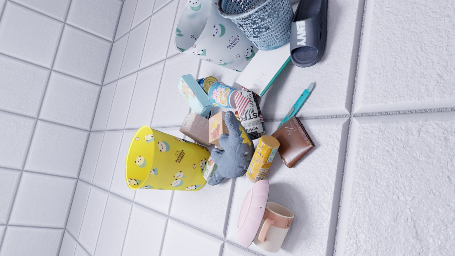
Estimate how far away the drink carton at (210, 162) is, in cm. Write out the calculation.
Opposite edges: (219, 146), (204, 179)
Real size ≈ 13.2 cm
Size in pixels = √((219 − 204)² + (179 − 146)²) = 36 px
Focal length ≈ 330 px
Distance = focal length × real size ÷ size in pixels = 330 × 13.2 ÷ 36 = 121.0 cm
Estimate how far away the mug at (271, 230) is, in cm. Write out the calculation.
Opposite edges: (282, 205), (264, 250)
Real size ≈ 12.6 cm
Size in pixels = √((282 − 264)² + (250 − 205)²) = 48 px
Distance = focal length × real size ÷ size in pixels = 330 × 12.6 ÷ 48 = 86.6 cm
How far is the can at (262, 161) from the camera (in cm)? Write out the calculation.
Opposite edges: (272, 136), (253, 182)
Real size ≈ 14.5 cm
Size in pixels = √((272 − 253)² + (182 − 136)²) = 50 px
Distance = focal length × real size ÷ size in pixels = 330 × 14.5 ÷ 50 = 95.7 cm
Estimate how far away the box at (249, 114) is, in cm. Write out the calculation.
Opposite edges: (240, 89), (255, 139)
Real size ≈ 16.5 cm
Size in pixels = √((255 − 240)² + (139 − 89)²) = 52 px
Distance = focal length × real size ÷ size in pixels = 330 × 16.5 ÷ 52 = 104.7 cm
